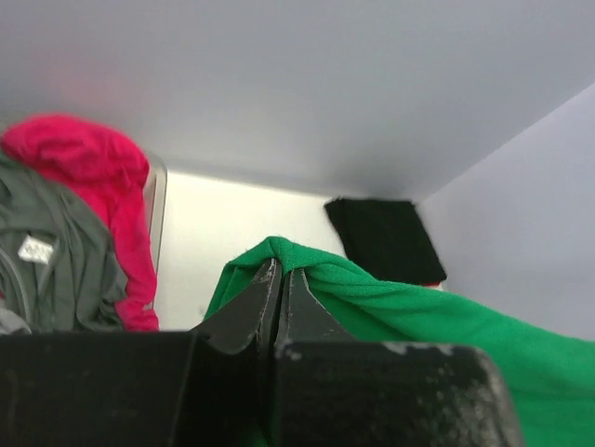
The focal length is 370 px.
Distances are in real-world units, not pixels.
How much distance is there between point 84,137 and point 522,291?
35.67 inches

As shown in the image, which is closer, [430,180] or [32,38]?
[32,38]

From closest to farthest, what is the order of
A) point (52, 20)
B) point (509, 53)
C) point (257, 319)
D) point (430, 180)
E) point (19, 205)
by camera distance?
1. point (257, 319)
2. point (52, 20)
3. point (19, 205)
4. point (509, 53)
5. point (430, 180)

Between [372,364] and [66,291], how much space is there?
52.1 cm

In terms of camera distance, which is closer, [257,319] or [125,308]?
[257,319]

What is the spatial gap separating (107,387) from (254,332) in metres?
0.048

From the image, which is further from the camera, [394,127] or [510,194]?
[510,194]

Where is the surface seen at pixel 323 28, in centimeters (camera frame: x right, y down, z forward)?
(3.7, -26.2, 47.8)

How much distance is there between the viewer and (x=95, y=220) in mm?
509

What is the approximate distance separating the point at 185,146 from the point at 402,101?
387mm

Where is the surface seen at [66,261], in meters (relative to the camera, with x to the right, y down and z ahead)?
(-0.294, 0.043, 0.464)

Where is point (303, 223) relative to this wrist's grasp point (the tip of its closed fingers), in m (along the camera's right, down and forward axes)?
(0.022, -0.025, 0.620)

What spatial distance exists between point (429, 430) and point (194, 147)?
2.131 feet

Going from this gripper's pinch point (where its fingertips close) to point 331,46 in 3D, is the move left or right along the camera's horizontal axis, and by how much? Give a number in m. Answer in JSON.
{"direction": "right", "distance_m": 0.055}

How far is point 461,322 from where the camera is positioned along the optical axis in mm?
176

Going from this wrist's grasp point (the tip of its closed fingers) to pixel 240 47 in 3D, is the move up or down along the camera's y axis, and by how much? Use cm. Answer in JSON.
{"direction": "up", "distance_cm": 25.3}

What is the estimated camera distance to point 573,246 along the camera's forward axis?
74.5 centimetres

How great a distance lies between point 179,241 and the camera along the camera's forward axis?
60.3 cm

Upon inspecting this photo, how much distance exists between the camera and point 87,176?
517 millimetres

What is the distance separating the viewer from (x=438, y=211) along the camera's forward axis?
1.015 m

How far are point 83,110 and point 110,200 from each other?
131mm

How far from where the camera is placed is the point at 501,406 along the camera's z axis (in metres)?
0.030

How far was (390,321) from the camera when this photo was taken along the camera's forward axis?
16.4cm

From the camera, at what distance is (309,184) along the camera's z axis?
0.828 metres

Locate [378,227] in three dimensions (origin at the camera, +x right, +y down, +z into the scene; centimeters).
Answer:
(19.1, 0.0, 84.2)

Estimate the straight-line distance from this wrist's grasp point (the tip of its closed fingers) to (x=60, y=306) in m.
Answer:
0.419

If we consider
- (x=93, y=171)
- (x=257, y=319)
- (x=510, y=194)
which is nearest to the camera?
(x=257, y=319)
